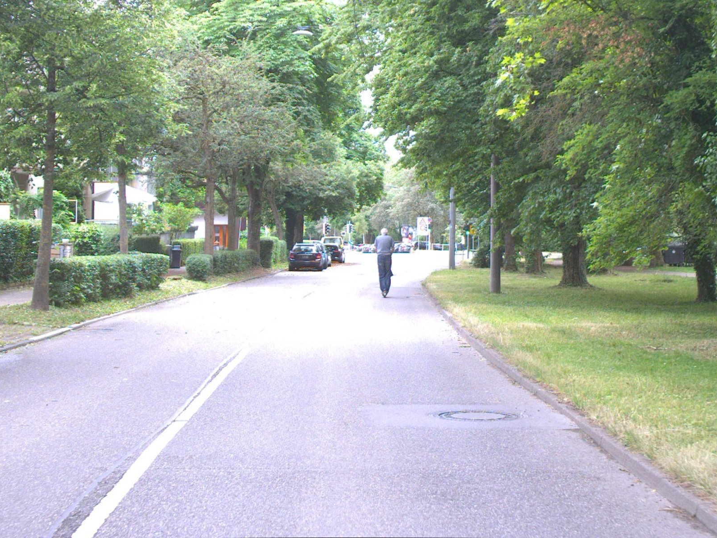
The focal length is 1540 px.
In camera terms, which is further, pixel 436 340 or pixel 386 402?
pixel 436 340

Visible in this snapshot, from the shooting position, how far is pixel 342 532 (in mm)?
8074

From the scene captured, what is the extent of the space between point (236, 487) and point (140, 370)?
893 centimetres

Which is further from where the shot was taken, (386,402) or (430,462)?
(386,402)

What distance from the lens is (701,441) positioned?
10.6 meters

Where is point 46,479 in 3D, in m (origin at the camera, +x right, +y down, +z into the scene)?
(-1.98, 1.33, 9.74)

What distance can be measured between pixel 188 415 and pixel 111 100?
15.8 metres

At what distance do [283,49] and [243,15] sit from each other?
249cm

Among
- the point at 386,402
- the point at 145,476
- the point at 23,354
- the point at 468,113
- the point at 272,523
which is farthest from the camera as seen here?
the point at 468,113

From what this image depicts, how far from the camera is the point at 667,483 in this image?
9494mm

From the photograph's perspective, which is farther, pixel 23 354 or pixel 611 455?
pixel 23 354

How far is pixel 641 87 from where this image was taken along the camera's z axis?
68.1 feet

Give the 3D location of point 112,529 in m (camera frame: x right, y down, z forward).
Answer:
(-1.31, 1.37, 8.15)

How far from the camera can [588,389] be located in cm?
1439

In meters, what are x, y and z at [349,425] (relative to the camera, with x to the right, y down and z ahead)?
(-0.07, 1.29, 12.72)

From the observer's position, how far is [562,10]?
24745 millimetres

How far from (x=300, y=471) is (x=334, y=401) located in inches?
176

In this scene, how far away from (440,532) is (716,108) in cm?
1515

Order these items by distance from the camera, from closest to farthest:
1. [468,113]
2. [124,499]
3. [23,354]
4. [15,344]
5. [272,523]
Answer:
[272,523], [124,499], [23,354], [15,344], [468,113]

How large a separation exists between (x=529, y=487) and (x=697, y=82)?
1286 cm

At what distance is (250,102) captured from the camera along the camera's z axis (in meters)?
54.2

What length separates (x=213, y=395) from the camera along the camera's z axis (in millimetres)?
15216

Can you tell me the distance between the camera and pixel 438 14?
3669cm
